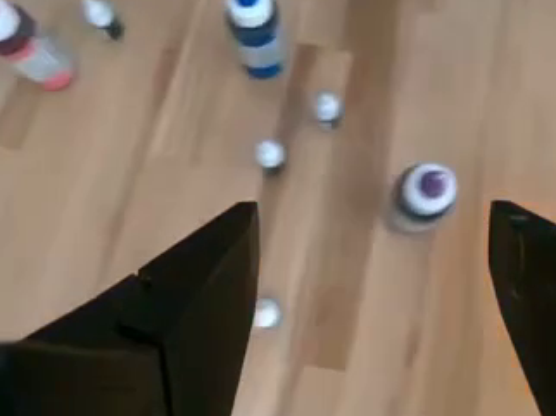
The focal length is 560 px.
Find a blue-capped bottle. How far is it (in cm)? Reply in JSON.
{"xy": [251, 2], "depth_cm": 34.4}
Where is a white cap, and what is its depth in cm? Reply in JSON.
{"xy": [97, 7], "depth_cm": 40.5}
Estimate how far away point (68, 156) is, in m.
0.415
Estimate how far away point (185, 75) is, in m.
0.433
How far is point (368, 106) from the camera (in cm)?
42.7
